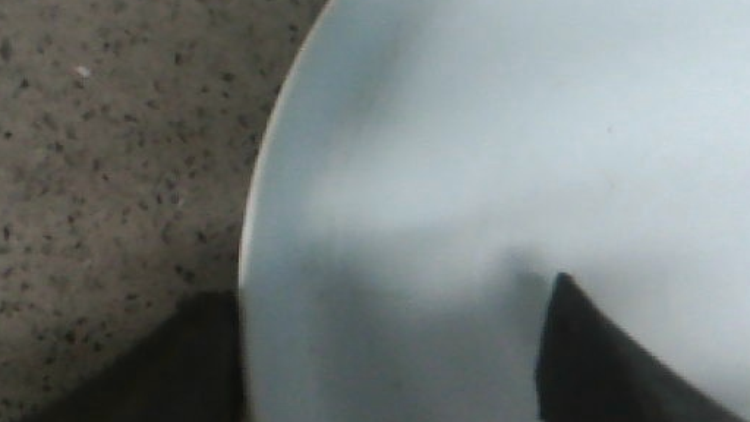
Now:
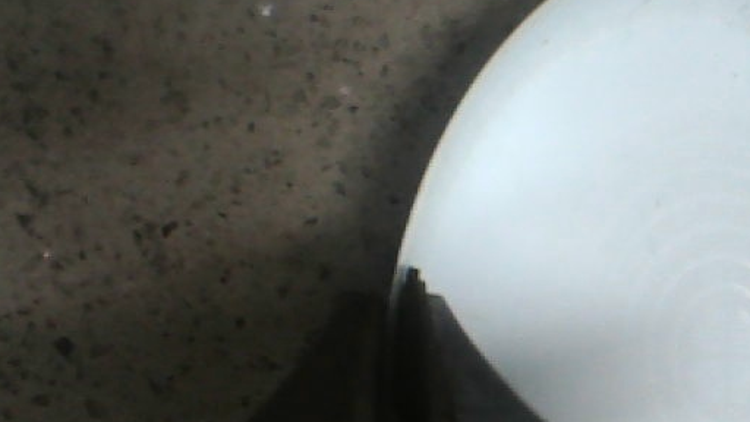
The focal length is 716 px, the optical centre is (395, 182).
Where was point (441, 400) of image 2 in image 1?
on the gripper
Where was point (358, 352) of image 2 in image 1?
on the gripper
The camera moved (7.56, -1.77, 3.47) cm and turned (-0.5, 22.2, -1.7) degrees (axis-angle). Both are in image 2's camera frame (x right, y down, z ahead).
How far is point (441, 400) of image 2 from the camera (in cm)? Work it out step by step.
Same point in image 1: it moves with the camera, so can't triangulate
Depth ~ 8.5 cm
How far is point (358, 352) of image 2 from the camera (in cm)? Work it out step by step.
Same point in image 1: it moves with the camera, so can't triangulate
Depth ~ 9.9 cm
